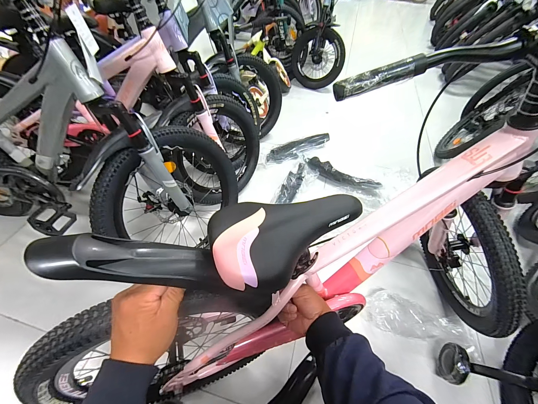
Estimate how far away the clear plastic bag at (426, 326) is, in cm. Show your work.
Endpoints: (365, 306), (475, 348)
Actual size ≈ 40.7 cm
Size in the image = √((475 - 365)² + (348 - 306)²) = 118 px
Focal length ≈ 240 px
Distance from the camera = focal length · actual size / size in the image = 240 · 40.7 / 118 = 82.8 cm
